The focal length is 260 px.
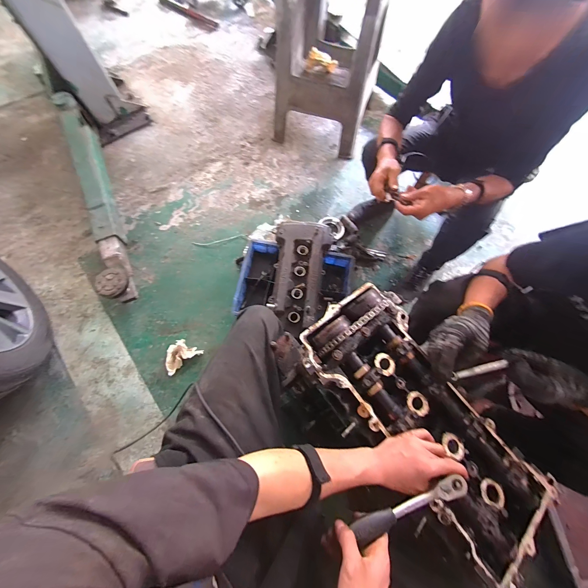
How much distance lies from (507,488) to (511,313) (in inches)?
20.91

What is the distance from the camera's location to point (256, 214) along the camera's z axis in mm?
1223

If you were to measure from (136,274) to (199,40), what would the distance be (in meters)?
1.79

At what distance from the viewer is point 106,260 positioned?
1.02 m

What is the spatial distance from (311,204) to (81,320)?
110.9 centimetres

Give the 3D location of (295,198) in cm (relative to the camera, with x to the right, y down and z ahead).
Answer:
(0.7, -46.5, 126.4)

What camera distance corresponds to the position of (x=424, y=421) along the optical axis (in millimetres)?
479

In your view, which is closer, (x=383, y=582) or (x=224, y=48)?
(x=383, y=582)

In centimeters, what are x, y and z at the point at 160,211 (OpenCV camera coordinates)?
(-62.5, -38.5, 121.3)

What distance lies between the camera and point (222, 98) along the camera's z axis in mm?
1502

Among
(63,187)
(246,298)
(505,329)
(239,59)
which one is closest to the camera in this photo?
(505,329)

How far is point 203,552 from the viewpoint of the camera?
0.22 m

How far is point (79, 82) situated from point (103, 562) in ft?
5.84

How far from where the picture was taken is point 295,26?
102.2 centimetres

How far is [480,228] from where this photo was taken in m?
0.78

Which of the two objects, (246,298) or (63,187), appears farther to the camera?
(63,187)

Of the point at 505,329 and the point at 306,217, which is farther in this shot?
the point at 306,217

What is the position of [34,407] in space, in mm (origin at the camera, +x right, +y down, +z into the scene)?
(-946, 413, 941)

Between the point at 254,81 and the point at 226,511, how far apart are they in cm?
201.6

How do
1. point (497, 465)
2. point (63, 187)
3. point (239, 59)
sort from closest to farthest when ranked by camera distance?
point (497, 465)
point (63, 187)
point (239, 59)

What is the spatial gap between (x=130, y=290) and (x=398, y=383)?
1.00 metres

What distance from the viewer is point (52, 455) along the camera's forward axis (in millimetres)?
903

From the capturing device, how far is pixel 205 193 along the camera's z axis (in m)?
1.25
